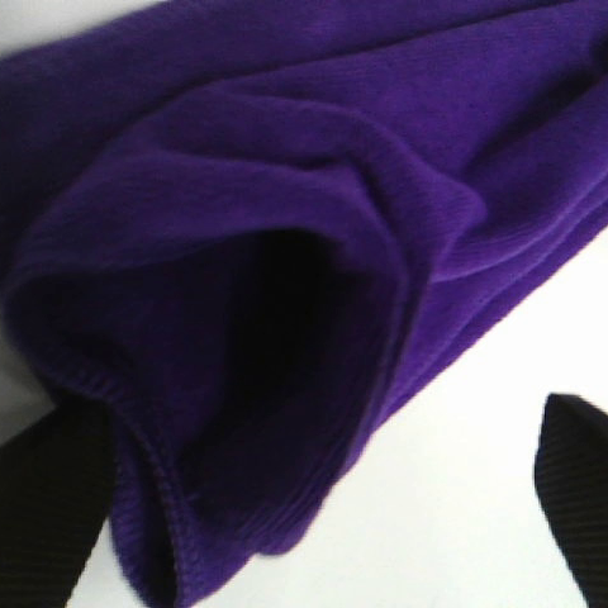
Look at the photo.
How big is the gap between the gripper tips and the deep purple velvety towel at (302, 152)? 5.9 cm
